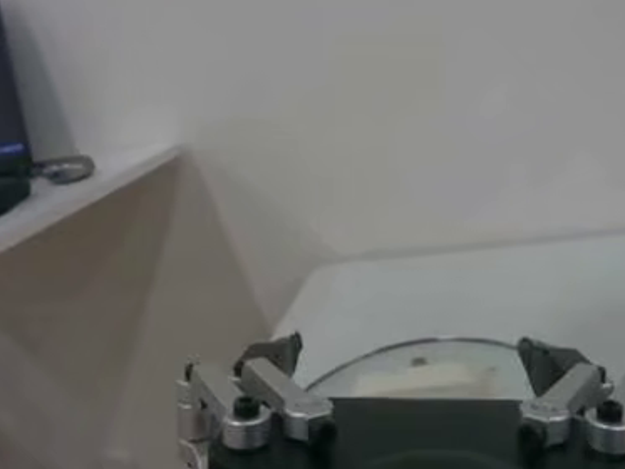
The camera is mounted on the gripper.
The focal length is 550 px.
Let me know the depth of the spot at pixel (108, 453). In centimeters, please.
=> 108 cm
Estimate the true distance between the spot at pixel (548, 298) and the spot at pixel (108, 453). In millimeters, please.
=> 871 mm
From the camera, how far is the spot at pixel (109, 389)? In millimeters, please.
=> 1022 mm
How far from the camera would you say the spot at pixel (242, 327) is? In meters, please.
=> 0.89 m
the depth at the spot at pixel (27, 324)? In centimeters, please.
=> 102 cm
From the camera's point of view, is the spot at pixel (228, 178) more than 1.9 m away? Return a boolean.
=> false
